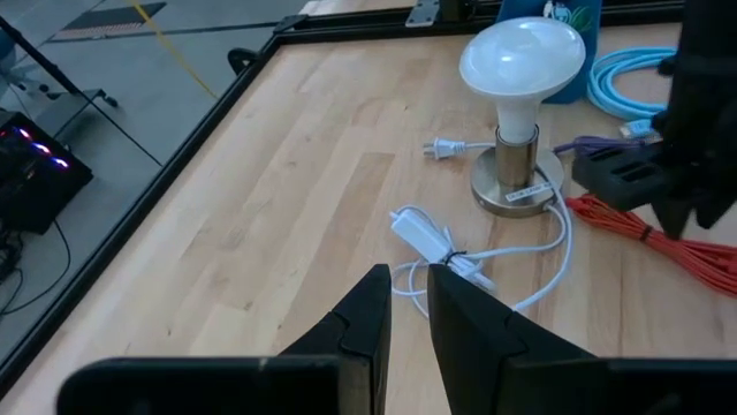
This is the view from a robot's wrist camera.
Camera-to-point at (260, 39) range? (Unit: centimeters) A rough figure will do. -> 288 cm
Determine the distance from the point at (448, 153) to the point at (63, 172). (Unit: centimeters) A rough figure will do. -> 252 cm
For this image, determine the depth of the point at (448, 153). (Unit: centimeters) A rough figure will do. -> 46 cm
Depth order question: does the point at (507, 50) come after the point at (28, 60) going away from the camera? Return a boolean. -> false
